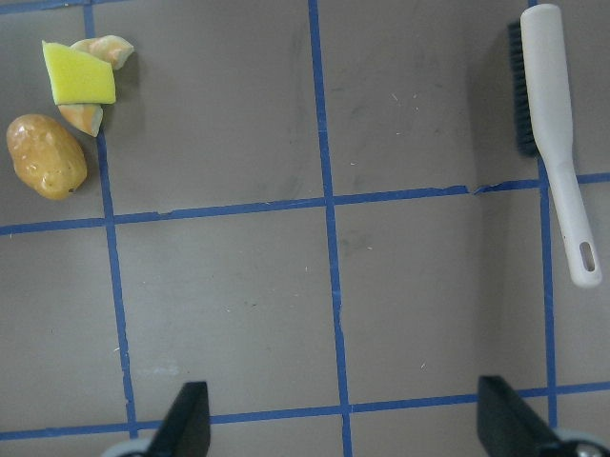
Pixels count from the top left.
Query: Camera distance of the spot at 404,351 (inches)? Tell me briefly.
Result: Close to 19.7 in.
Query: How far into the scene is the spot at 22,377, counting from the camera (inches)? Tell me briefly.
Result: It's 19.8 in away.
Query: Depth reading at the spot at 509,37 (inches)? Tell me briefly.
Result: Roughly 18.6 in from the viewpoint.
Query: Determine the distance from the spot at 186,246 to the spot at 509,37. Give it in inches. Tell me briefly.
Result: They're about 16.4 in apart.
